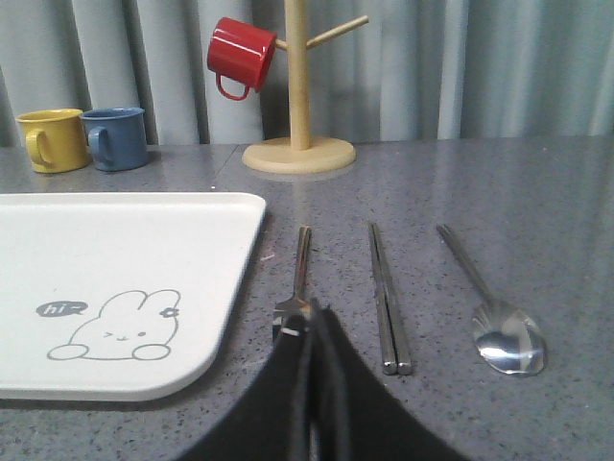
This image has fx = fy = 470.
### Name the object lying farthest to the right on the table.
It is a metal spoon.

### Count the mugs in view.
Three mugs.

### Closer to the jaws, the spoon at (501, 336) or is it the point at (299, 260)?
The spoon.

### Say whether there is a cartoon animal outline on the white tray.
Yes, the white tray has a cartoon animal outline on it.

